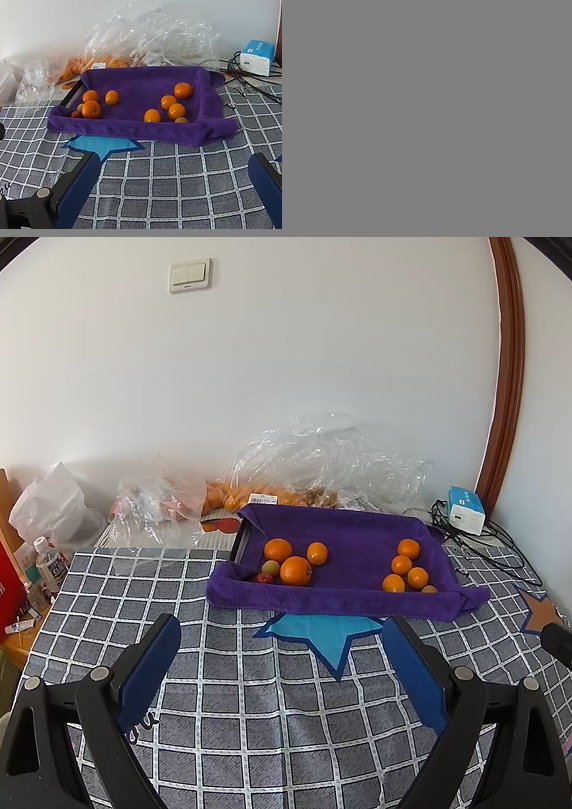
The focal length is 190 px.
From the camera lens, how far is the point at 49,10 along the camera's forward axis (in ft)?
1.828

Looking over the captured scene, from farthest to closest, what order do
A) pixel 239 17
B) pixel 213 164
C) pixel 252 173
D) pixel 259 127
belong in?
pixel 239 17
pixel 259 127
pixel 213 164
pixel 252 173

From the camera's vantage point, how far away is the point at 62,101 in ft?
1.442

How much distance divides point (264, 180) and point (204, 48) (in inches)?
19.88

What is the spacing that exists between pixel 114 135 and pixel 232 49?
0.494 metres

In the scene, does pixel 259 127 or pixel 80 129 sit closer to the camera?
pixel 259 127

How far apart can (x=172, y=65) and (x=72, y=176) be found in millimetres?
455

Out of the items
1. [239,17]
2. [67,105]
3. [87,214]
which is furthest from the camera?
[239,17]

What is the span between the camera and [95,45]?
1.881 ft

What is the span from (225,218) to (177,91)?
0.278 metres

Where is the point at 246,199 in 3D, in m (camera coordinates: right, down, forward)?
(0.143, 0.124, 0.215)

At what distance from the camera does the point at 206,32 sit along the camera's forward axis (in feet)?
1.567

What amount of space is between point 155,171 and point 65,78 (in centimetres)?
45.5

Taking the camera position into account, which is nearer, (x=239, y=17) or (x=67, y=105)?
(x=67, y=105)

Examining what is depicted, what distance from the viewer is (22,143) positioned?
15.55 inches

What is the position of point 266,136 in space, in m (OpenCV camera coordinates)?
(0.226, 0.045, 0.287)

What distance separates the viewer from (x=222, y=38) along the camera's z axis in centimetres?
55.2

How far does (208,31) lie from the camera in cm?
47.7

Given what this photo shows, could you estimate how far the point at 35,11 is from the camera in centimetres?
56.0

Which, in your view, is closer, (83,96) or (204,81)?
(204,81)

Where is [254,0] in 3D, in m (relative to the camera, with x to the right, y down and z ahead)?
(0.355, -0.374, 0.448)

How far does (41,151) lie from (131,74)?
0.302m

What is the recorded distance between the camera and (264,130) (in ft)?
0.982
